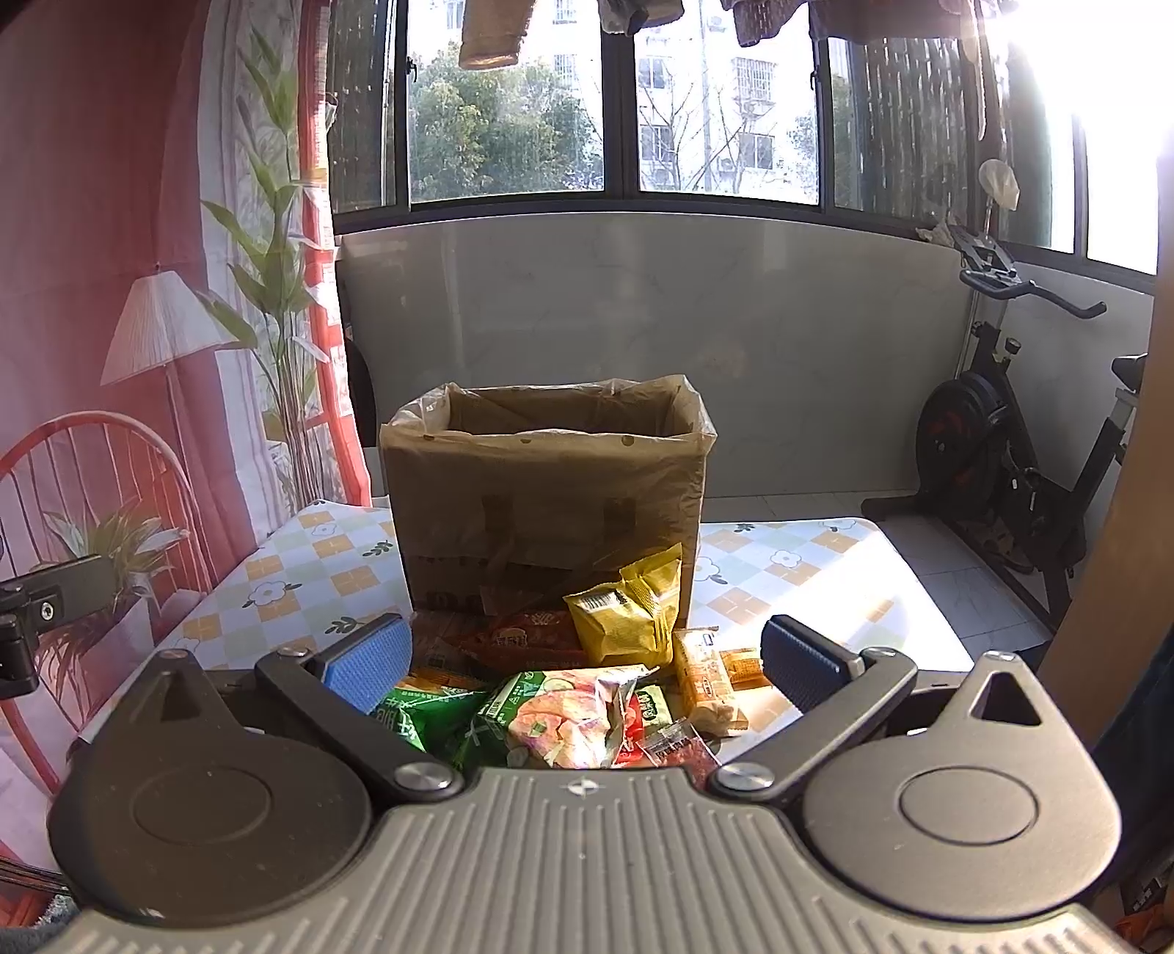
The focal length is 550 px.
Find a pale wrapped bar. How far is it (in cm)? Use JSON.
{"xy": [705, 679], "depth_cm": 45.7}
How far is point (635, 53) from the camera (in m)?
1.409
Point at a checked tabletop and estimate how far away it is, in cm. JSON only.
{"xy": [800, 573], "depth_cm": 65.0}
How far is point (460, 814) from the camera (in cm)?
5.0
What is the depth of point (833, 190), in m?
1.598
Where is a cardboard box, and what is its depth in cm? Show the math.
Position in the image: (547, 507)
Opposite edges: (390, 495), (702, 496)
Size in the image = sqrt((702 - 390)^2 + (496 - 495)^2) = 312 px
Real size: about 29.2 cm
Depth = focal length * real size / size in the image = 550 * 29.2 / 312 = 51.5 cm
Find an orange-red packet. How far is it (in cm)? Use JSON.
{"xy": [514, 639], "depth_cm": 45.5}
